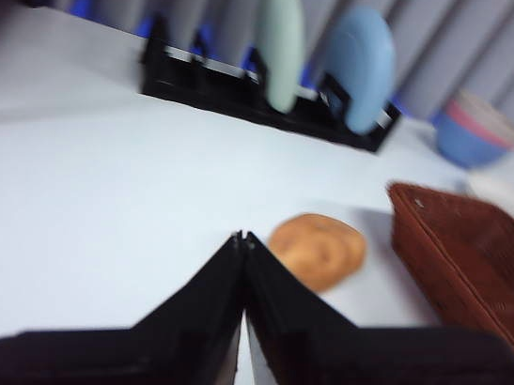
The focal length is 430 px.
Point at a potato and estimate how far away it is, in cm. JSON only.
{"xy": [318, 251], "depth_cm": 33.5}
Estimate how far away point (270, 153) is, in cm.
57.2
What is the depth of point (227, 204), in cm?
44.1
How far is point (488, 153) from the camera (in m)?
0.790
